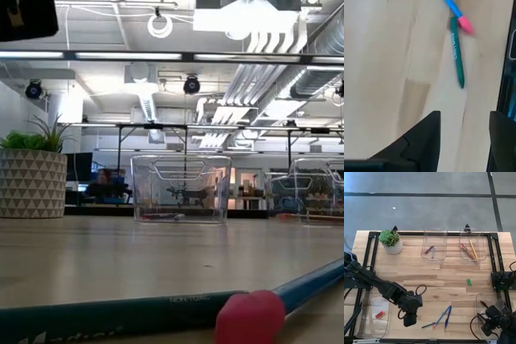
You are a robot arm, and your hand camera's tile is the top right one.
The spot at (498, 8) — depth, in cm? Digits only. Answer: 27.1
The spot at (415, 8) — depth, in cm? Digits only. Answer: 23.5
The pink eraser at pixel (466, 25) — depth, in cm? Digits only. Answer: 24.9
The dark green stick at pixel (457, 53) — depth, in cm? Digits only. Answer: 24.9
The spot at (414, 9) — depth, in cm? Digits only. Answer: 23.5
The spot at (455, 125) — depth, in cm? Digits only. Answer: 25.7
